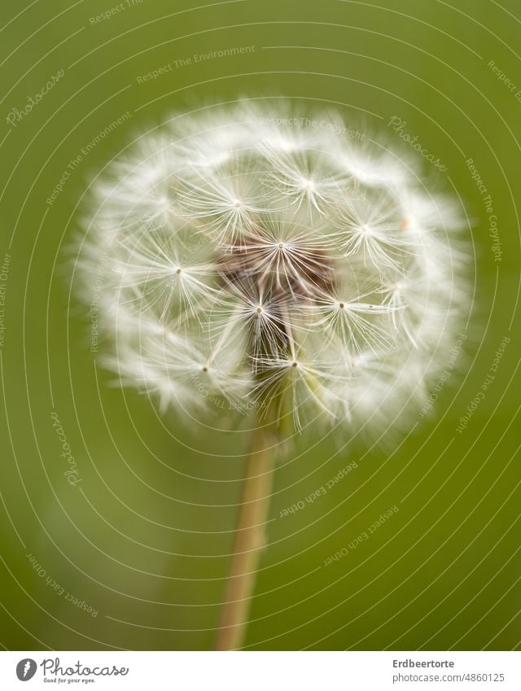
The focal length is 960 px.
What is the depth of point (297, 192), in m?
0.106
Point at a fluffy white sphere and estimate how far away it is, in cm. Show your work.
Position in the image: (273, 268)
Edge pixels: (88, 223), (462, 314)
Size in the image = sqrt((462 - 88)^2 + (314 - 223)^2) = 385 px
Real size: about 4.4 cm
Distance = focal length * real size / size in the image = 960 * 4.4 / 385 = 11.0 cm
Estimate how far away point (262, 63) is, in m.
0.129
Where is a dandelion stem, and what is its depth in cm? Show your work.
Position in the image: (247, 538)
Edge pixels: (229, 649), (267, 426)
Size in the image = sqrt((267 - 229)^2 + (649 - 426)^2) = 226 px
Real size: about 2.5 cm
Distance = focal length * real size / size in the image = 960 * 2.5 / 226 = 10.6 cm
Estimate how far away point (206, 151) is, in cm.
11.2
